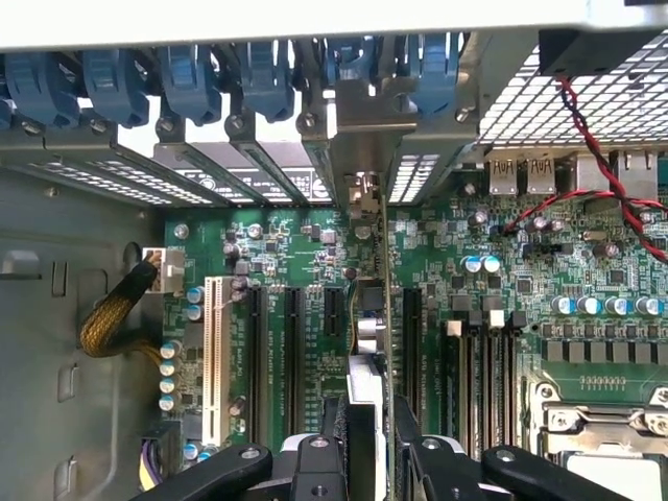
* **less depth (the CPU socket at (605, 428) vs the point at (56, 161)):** The point at (56, 161)
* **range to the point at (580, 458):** 198 mm
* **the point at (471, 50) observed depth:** 103 mm
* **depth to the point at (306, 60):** 106 mm
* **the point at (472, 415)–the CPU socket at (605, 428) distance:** 64 mm
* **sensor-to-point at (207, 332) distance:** 212 mm
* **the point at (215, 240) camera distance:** 227 mm
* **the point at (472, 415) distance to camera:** 206 mm
